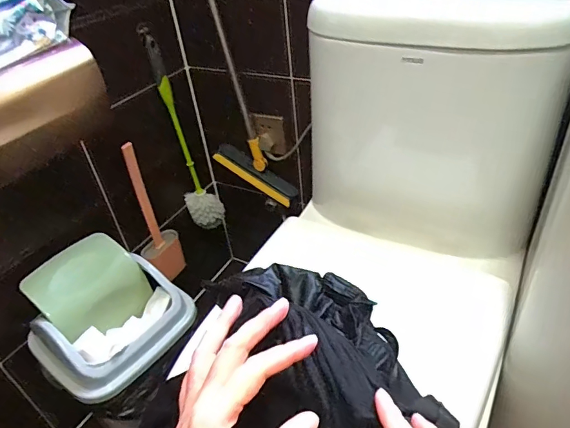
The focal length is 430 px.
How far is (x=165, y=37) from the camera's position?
84.4 centimetres

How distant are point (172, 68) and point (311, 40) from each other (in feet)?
1.238

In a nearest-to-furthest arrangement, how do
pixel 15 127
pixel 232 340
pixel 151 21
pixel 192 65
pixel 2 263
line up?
1. pixel 232 340
2. pixel 15 127
3. pixel 2 263
4. pixel 151 21
5. pixel 192 65

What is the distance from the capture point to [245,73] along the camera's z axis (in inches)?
33.32

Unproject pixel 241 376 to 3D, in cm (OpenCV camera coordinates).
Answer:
(-2.7, 10.2, 27.4)

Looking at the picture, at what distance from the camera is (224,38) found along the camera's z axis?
2.655ft

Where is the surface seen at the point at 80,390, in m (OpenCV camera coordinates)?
(-0.307, 0.265, 0.652)

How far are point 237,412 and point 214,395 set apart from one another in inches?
0.70

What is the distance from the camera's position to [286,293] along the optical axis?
0.415m

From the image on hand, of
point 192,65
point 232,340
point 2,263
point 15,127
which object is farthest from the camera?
point 192,65

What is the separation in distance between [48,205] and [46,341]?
0.218 m

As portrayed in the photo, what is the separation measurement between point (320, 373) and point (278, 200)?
2.157 ft

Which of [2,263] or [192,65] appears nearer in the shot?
[2,263]

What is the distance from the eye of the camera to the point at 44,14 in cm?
53.8

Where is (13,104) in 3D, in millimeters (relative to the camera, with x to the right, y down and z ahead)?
(-341, -138, 546)

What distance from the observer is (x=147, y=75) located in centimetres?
82.7

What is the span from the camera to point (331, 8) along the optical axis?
592 mm

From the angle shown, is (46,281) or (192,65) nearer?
(46,281)

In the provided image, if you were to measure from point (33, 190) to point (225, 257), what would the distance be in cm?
61.0

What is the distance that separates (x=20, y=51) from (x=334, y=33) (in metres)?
0.402

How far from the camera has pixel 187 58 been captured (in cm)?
90.6

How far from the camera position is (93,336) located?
70.2 centimetres

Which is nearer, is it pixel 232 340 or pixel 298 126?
pixel 232 340
